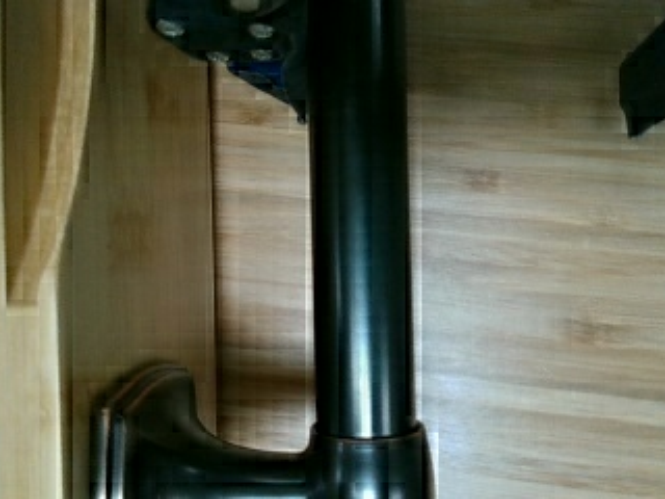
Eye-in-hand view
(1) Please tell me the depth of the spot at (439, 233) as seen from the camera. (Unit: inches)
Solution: Estimated at 8.2 in.
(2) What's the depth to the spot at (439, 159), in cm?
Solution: About 20.9 cm.
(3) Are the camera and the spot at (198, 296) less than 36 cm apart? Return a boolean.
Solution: True
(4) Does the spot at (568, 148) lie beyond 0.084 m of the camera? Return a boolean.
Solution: True
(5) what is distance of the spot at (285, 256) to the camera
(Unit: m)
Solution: Close to 0.212 m.
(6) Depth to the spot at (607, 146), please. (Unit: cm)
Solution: 20.5 cm.
